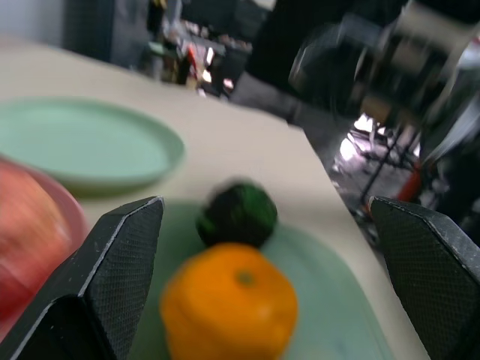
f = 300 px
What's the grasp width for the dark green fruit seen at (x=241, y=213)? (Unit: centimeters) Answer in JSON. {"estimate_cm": 5.7}
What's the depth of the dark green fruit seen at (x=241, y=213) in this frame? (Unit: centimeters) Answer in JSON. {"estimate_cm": 20.7}
